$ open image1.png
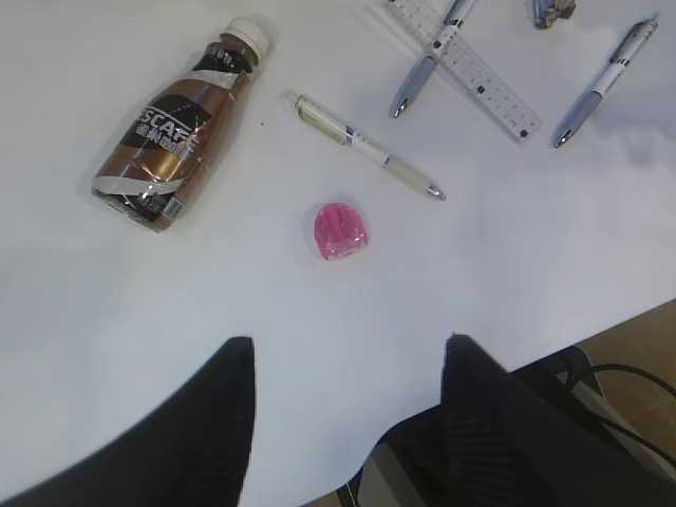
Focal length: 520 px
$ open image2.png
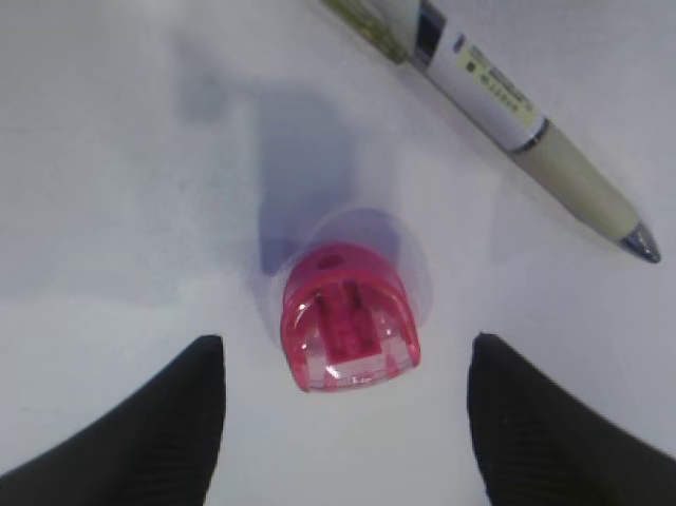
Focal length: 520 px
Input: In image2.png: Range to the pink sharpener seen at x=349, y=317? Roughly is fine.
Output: Somewhere near 14 cm.
